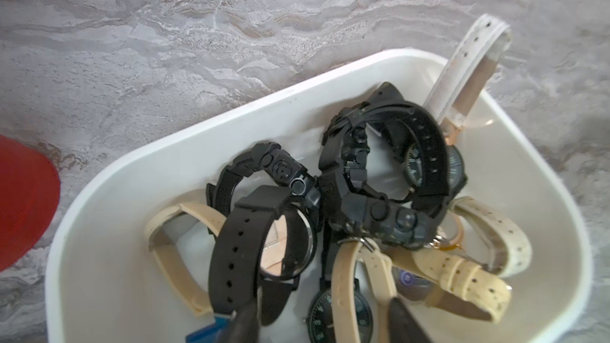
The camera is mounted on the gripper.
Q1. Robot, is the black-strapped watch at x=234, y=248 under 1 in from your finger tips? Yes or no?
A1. No.

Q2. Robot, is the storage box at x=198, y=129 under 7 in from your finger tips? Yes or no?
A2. Yes.

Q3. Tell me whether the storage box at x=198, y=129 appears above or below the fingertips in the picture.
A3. Above.

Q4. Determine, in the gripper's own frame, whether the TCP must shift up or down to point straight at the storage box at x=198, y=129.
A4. Up.

